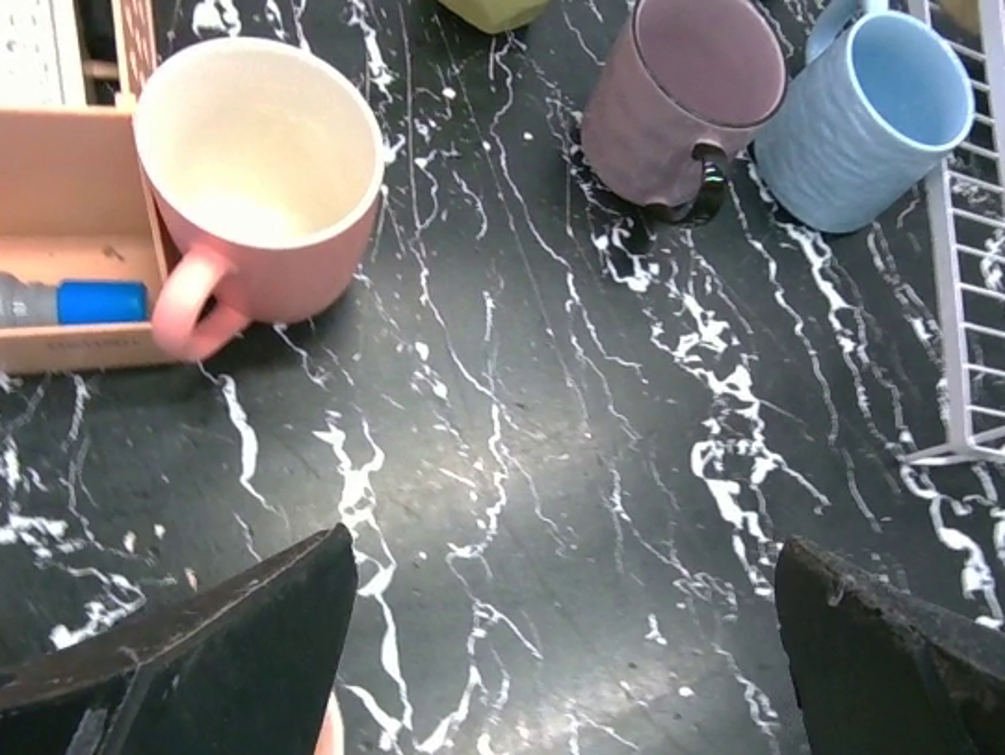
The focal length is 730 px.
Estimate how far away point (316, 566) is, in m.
0.12
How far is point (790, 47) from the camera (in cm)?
50.3
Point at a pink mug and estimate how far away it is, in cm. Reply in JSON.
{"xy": [259, 158], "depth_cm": 29.8}
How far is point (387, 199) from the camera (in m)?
0.38
